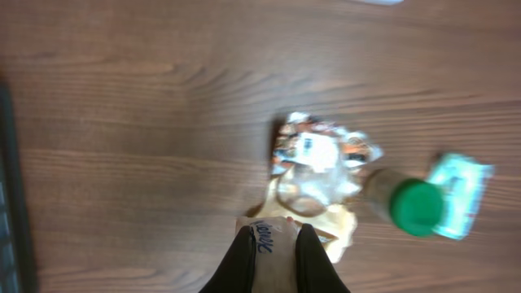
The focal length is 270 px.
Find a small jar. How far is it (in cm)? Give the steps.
Position in the image: (405, 198)
Edges: (394, 223), (412, 178)
Size in the image = √((412 - 394)² + (223 - 178)²) = 48 px
Actual size ≈ 5.9 cm
Distance = focal length · actual size / size in the image = 270 · 5.9 / 48 = 33.2 cm
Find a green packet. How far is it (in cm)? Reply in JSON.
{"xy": [460, 175], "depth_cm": 36.5}
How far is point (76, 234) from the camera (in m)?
0.358
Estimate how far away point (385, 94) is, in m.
0.375
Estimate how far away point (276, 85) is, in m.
0.360
